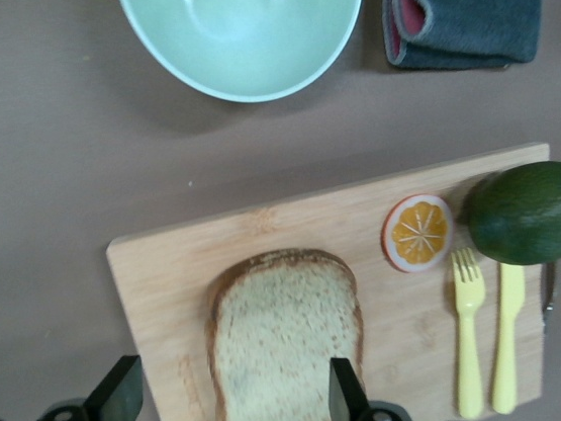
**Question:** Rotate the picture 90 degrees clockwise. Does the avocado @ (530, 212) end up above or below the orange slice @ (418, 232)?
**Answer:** Below

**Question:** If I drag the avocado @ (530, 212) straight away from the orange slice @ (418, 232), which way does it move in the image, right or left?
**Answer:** Right

